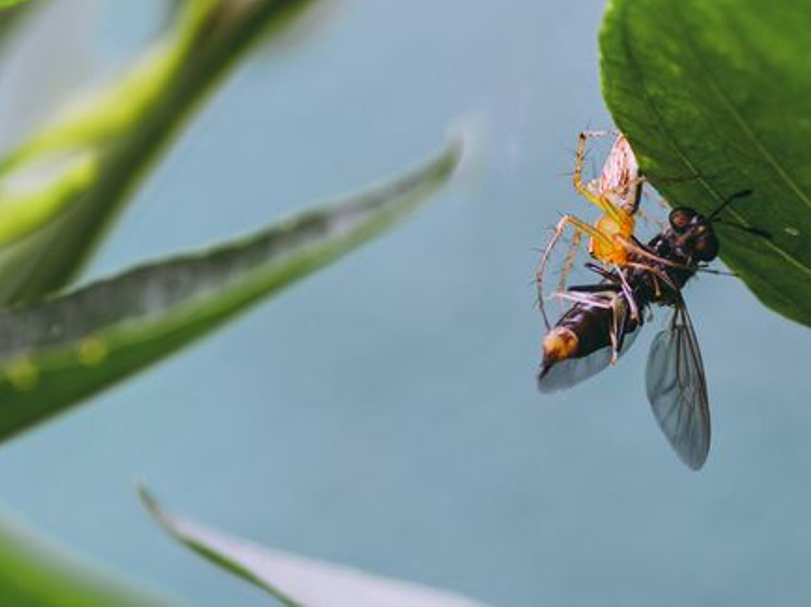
How far into the scene is the spider at 611,221, counting from the camera (inches)? Number only.
6.2
Compute the depth of the point at 12,338 in camera coordinates. In inches, please. Number only.
5.3
Estimate the camera's range to the green leaf at 70,146. In inches, please. Number only.
7.2
The spider at 611,221 to the green leaf at 70,146, how far (inches)? Number only.
2.0
How far does the point at 12,338 sit from the point at 640,56 (inches)? Number only.
1.7
